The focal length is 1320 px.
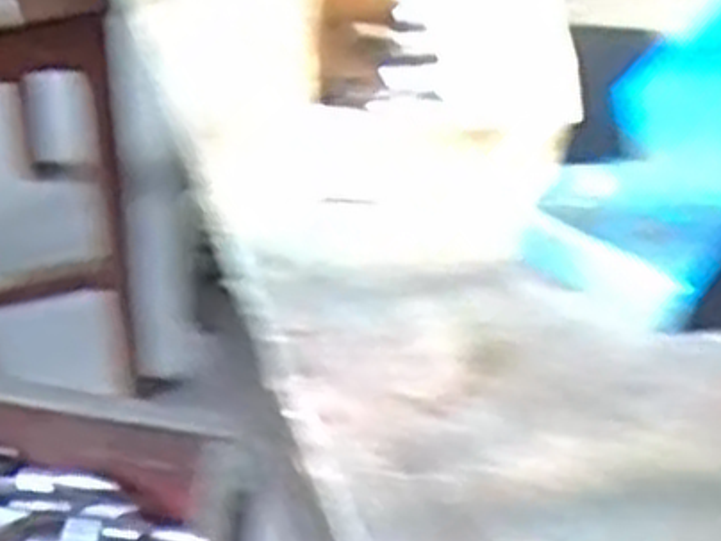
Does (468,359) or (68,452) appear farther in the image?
(68,452)

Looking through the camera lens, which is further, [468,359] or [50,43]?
[50,43]

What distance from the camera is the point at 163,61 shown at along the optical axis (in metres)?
0.77

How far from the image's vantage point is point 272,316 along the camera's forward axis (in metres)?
0.60

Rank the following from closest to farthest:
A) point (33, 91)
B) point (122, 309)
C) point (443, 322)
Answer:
point (443, 322) < point (122, 309) < point (33, 91)

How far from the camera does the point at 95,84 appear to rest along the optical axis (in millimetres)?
1070

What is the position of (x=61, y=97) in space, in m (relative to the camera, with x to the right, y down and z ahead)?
(-0.346, -0.200, 1.505)

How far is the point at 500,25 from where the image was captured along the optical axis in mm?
745

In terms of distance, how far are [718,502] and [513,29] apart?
1.026 ft

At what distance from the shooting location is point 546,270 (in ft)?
1.99

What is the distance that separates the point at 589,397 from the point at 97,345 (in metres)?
0.80

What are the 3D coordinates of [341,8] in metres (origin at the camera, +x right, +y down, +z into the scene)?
(-0.010, -0.144, 0.719)

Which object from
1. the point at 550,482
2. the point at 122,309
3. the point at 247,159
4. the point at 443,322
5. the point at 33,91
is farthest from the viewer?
the point at 33,91

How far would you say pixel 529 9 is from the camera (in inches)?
29.85

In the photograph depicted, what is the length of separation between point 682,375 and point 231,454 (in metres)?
0.20

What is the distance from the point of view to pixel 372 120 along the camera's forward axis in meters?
0.65

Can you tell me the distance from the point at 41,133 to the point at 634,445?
1.14 meters

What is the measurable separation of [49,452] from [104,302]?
24.36 inches

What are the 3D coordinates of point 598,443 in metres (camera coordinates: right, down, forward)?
(0.098, 0.071, 0.548)

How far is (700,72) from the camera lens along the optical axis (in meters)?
0.70

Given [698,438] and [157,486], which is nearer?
[698,438]

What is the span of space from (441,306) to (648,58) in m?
0.20

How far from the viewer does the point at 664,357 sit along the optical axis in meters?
0.58
